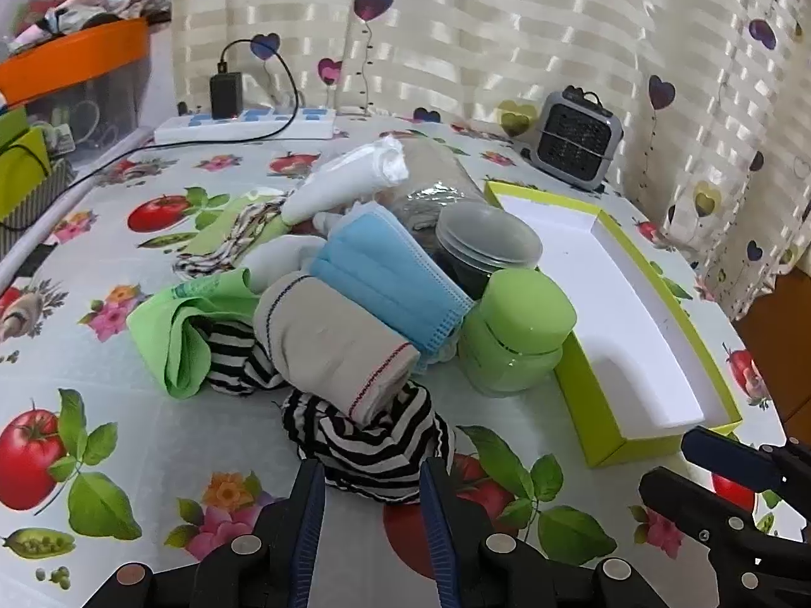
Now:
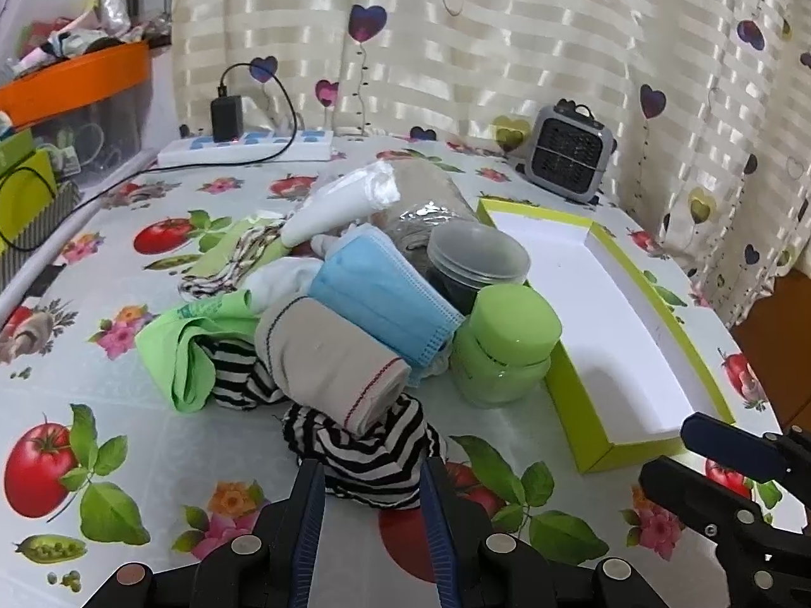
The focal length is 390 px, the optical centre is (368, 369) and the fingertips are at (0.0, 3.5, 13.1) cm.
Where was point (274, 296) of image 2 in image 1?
[274, 275]
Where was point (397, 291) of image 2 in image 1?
[405, 272]
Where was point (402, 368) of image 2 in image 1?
[412, 354]
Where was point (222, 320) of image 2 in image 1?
[219, 300]
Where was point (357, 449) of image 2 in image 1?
[362, 440]
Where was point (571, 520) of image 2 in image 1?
[580, 516]
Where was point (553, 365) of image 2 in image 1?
[564, 355]
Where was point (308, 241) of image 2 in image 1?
[310, 218]
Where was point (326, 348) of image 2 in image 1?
[331, 332]
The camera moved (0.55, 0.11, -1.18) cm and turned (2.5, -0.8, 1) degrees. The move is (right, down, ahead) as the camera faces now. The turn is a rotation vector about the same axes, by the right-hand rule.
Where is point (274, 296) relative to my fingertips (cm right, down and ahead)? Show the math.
Same point in image 1: (274, 275)
Lens distortion: small
Corrected for the turn = (274, 275) rotated by (-2.5, 0.8, -1) degrees = (279, 295)
Parallax in x = 279 - 274 = 5 px, too small to triangulate
Depth ~ 23.1 cm
Right of the camera ~ -5.8 cm
Down from the camera ~ -4.4 cm
From the fingertips = (right, down, depth) - fingertips = (-5.8, -4.4, 23.1) - (0.0, 3.5, 13.1) = (-5.8, -7.9, 10.0) cm
If I closed now, would that point be between the fingertips? no
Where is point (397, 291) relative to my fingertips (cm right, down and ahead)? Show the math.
Same point in image 1: (405, 272)
Lens distortion: small
Corrected for the turn = (405, 272) rotated by (-2.5, 0.8, -1) degrees = (409, 289)
Parallax in x = 409 - 397 = 12 px
Pixels from centre = 409 - 368 = 41 px
Depth = (focal length * move right - pixels from centre * move ahead) / parallax = (390 * 0.55 - 41 * (-1.18)) / 12 = (214.5 - (-48.38)) / 12 = 262.88 / 12 = 21.9 cm
Right of the camera = (x - centre x) * depth / focal length = (397 - 368) * 21.9 / 390 = 1.6 cm
Down from the camera = (y - centre y) * depth / focal length = (291 - 369) * 21.9 / 390 = -4.4 cm
From the fingertips = (right, down, depth) - fingertips = (1.6, -4.4, 21.9) - (0.0, 3.5, 13.1) = (1.6, -7.9, 8.8) cm
If I closed now, would that point be between the fingertips? no
